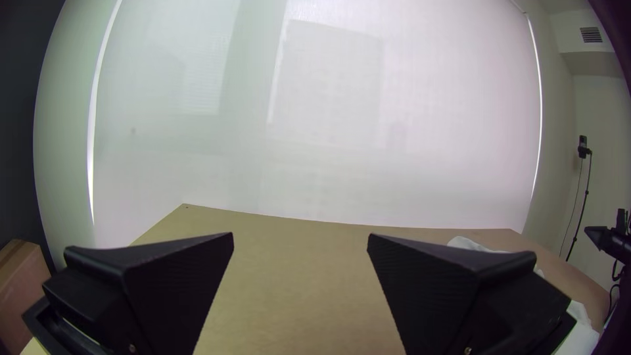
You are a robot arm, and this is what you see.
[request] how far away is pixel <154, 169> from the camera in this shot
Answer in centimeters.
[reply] 53.4 cm
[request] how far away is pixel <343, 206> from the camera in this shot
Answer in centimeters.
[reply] 59.1 cm
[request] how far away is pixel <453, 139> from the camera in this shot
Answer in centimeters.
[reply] 58.8 cm
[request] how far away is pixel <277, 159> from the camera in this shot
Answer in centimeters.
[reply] 55.7 cm
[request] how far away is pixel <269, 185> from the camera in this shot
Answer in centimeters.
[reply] 56.6 cm
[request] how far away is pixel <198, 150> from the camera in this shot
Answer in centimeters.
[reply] 53.6 cm
